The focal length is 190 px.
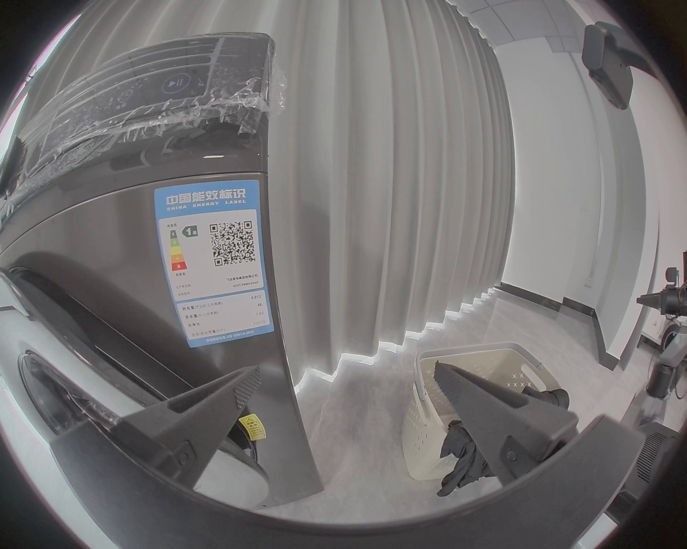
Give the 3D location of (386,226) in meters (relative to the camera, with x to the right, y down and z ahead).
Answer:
(0.163, -0.182, 0.681)

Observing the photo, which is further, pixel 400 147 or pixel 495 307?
pixel 495 307

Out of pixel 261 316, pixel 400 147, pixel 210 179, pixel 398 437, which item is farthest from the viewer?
pixel 400 147

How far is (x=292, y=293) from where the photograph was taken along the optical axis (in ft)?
2.102

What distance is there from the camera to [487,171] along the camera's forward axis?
3.295ft

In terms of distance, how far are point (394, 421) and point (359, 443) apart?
155mm

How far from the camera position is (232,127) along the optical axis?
0.082m

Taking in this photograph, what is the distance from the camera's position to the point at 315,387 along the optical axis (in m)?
0.720

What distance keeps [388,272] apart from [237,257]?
0.781 metres

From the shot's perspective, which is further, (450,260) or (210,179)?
(450,260)

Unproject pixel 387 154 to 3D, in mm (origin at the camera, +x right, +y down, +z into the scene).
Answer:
(162, -435, 595)

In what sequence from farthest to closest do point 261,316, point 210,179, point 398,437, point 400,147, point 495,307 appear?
point 495,307 → point 400,147 → point 398,437 → point 261,316 → point 210,179

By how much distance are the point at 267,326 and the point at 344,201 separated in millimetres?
607

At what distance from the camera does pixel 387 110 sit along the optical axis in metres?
0.536

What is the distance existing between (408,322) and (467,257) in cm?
61.8

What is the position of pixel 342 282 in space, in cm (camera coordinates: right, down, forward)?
(-0.1, 3.3, 75.6)

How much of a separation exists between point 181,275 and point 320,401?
2.485 feet

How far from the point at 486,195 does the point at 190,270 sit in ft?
5.200

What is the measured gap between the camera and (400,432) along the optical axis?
1.688ft

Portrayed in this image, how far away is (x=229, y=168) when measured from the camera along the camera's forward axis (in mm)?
92

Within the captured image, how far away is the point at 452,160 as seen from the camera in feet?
2.648

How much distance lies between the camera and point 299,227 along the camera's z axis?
601 millimetres
